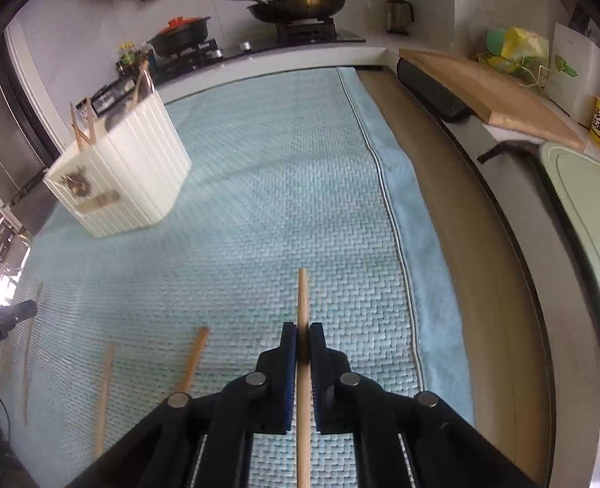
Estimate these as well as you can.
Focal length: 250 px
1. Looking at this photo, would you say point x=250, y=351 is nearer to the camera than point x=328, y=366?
No
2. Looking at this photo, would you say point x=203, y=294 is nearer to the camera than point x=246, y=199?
Yes
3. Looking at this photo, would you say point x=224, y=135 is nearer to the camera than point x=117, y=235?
No
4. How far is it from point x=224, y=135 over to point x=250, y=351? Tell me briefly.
Close to 321 millimetres.
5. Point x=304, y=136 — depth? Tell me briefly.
About 314 millimetres from the camera.
